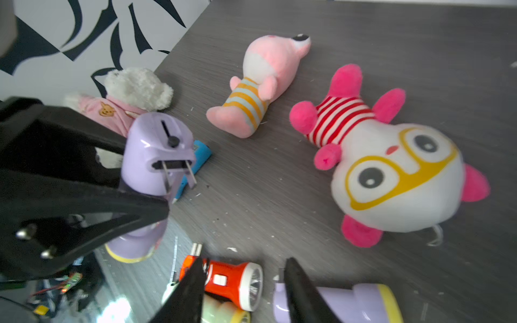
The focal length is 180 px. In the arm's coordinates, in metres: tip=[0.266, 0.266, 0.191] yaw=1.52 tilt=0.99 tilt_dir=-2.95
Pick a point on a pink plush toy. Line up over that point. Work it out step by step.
Pink plush toy: at (273, 55)
Where the gripper would land: (294, 266)
Gap right in the image ~ 0.009 m, ignoring height (the point only appears left of the landing spot because of the viewpoint)
Gap up in the image ~ 0.269 m
Image right, in the arm's axes = (cos(yaw), sin(yaw)) = (cos(1.52), sin(1.52)) = (0.051, 0.999)
Image up, in the arm's axes = (-sin(yaw), cos(yaw)) = (-0.999, 0.051)
Move = gap right * image right + gap up * image up = 0.009 * (0.051, 0.999) + 0.269 * (-0.999, 0.051) = (-0.268, 0.023) m
Goal = tip + move = (0.266, 0.266) + (-0.268, 0.023) = (-0.002, 0.289) m
Distance to move = sqrt((-0.268)**2 + 0.023**2) = 0.269 m
Lined up before moving (within 0.02 m)? 0.269 >= 0.02, so no
